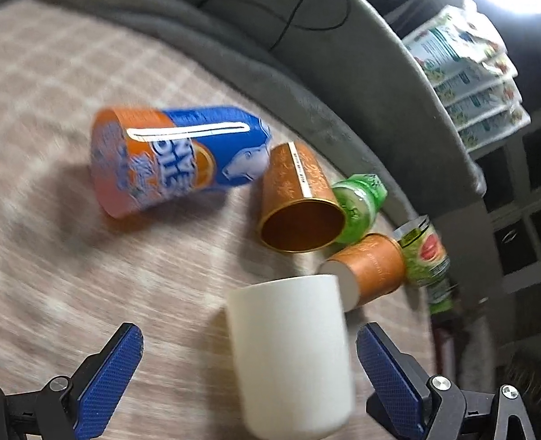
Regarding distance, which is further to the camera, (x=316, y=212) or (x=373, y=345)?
(x=316, y=212)

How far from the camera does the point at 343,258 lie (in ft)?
0.797

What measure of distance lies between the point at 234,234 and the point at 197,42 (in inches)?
9.23

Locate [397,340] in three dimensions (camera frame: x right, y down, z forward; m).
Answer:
(0.184, 0.165, 0.339)

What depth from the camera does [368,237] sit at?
11.38 inches

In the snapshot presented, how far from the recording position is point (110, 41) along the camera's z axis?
0.695ft

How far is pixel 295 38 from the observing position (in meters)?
0.302

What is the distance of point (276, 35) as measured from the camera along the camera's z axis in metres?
0.299

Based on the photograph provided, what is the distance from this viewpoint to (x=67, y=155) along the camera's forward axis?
14.7 centimetres

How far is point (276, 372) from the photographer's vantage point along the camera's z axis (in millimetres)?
129

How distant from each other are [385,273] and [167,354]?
0.206m

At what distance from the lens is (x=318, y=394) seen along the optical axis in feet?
0.403

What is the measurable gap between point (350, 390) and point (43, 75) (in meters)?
0.324

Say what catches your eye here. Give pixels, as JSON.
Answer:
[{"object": "bed", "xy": [7, 219]}]

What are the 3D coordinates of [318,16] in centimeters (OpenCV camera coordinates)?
(6.4, -25.2, 27.1)

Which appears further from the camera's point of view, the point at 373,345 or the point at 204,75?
the point at 204,75

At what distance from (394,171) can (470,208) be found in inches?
9.30

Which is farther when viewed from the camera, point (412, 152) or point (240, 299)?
point (412, 152)
